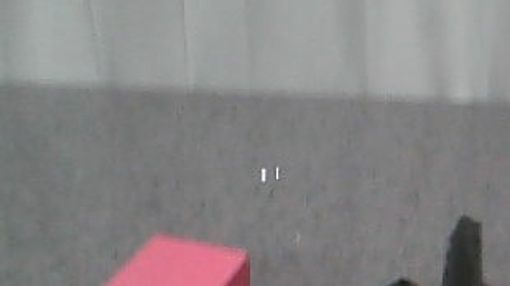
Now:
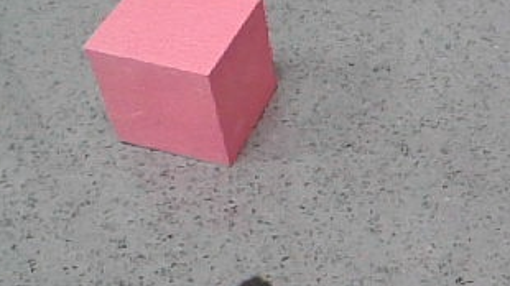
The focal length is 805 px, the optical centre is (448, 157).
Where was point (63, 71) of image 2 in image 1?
out of view
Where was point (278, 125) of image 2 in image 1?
out of view
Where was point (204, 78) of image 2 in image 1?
out of view
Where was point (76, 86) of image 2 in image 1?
out of view
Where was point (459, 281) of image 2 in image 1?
out of view
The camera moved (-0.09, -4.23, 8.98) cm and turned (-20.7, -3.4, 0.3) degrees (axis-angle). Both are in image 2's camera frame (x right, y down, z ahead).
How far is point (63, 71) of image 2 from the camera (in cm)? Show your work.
Match in image 1: out of view, so can't triangulate
Estimated depth ~ 43.8 cm
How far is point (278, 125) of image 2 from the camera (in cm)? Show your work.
Match in image 1: out of view, so can't triangulate
Estimated depth ~ 41.5 cm
